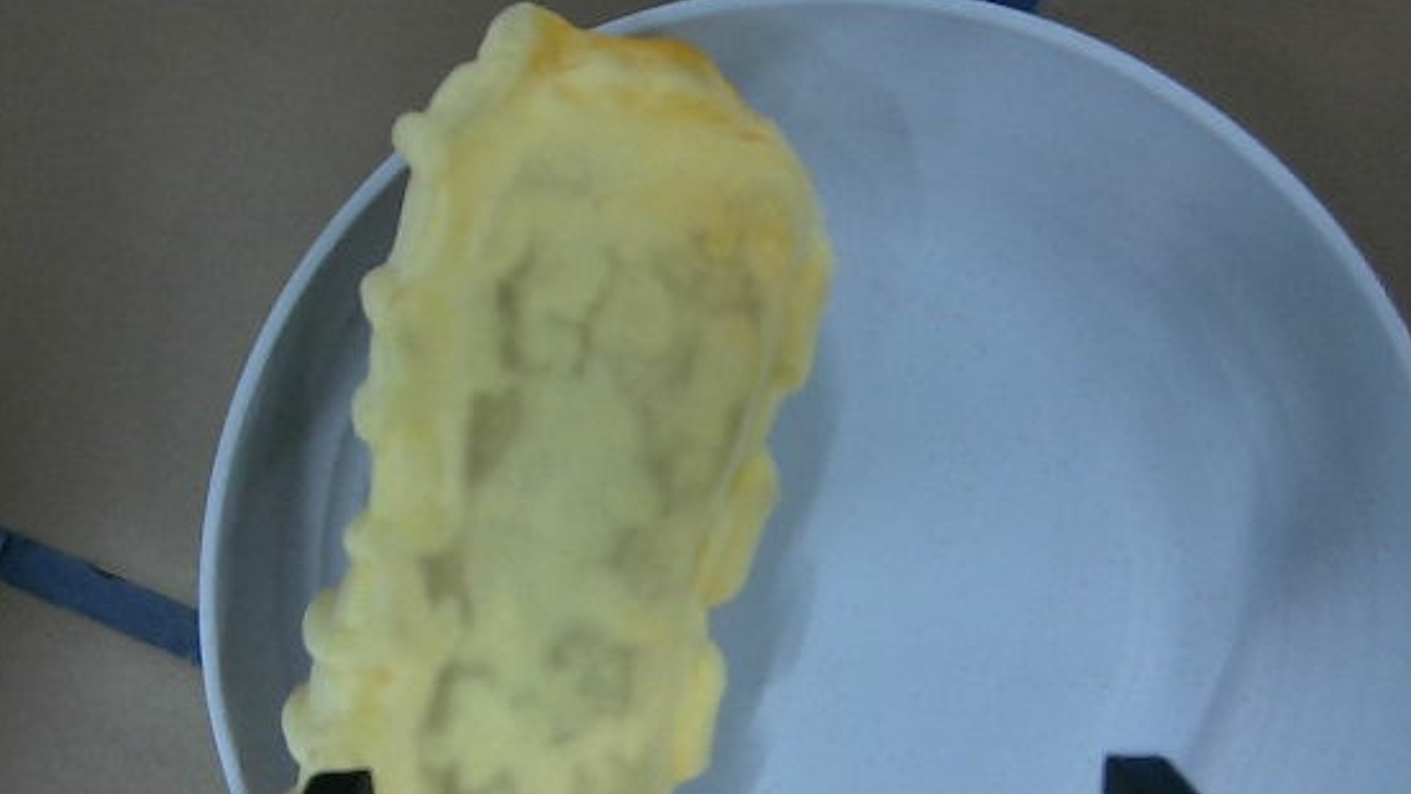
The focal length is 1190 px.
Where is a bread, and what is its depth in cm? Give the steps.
Pixel: (574, 516)
Edge pixels: (373, 472), (754, 552)
Size in pixels = √((754 - 373)² + (552 - 472)²) = 389 px
True size ≈ 5.8 cm
Distance = focal length · true size / size in pixels = 1190 · 5.8 / 389 = 17.7 cm
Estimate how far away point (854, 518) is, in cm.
21.2
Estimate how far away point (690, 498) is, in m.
0.171
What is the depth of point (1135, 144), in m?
0.189
